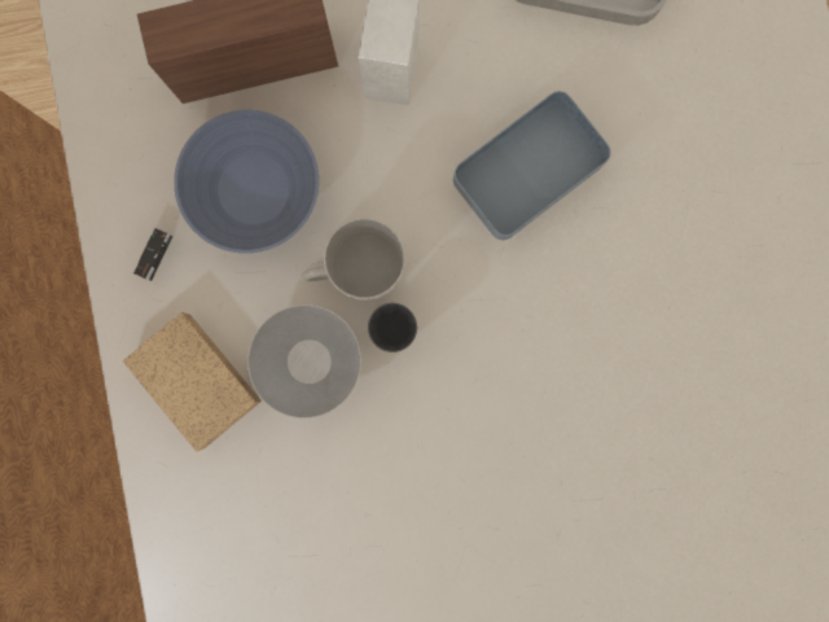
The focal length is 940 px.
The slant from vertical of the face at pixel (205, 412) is 90°.
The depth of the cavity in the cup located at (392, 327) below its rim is 52mm.
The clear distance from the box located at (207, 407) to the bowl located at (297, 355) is 11mm.
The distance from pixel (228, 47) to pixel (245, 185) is 176mm.
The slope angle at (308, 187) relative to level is 55°.
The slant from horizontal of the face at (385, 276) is 0°.
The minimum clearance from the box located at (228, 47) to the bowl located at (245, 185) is 36mm.
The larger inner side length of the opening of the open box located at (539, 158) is 156mm.
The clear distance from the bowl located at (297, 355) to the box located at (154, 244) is 144mm.
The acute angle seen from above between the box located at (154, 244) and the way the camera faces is 23°.
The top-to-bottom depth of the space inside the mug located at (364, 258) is 74mm.
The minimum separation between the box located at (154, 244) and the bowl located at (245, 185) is 35mm.
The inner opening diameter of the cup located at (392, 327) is 50mm.
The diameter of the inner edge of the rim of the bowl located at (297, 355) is 120mm.
